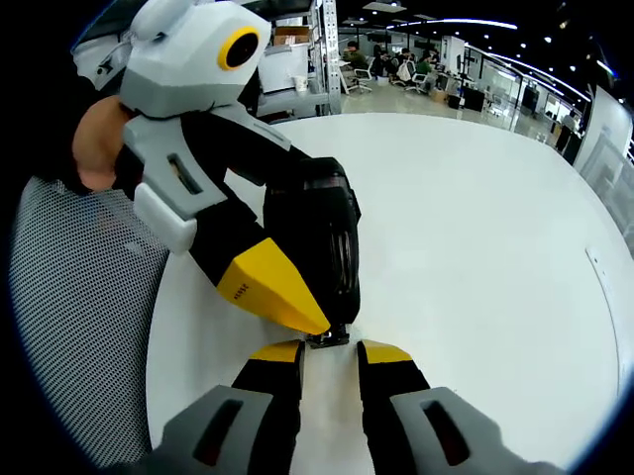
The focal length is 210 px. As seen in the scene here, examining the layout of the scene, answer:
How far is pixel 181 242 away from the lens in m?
0.061

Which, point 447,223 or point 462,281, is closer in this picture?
point 462,281

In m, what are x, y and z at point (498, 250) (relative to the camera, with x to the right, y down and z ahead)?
(0.170, 0.008, 0.154)

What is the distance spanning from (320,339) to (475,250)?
0.156m

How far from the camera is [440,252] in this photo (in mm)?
160

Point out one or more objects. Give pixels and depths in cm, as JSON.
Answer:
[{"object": "case", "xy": [315, 242], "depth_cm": 9.6}]

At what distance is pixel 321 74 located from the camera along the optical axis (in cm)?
105.3

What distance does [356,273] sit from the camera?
0.334 ft

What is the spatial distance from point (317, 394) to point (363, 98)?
4.005m

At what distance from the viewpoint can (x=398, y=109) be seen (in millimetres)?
2543

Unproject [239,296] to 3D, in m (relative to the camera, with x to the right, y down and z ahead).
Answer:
(-0.032, 0.020, 0.072)

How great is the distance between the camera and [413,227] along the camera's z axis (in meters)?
0.181

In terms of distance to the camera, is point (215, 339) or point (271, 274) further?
point (215, 339)

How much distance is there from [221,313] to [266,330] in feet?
0.135

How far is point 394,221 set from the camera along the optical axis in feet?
0.612

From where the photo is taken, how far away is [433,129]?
34.1cm

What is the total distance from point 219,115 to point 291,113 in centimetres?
90.7

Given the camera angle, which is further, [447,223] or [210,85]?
[447,223]
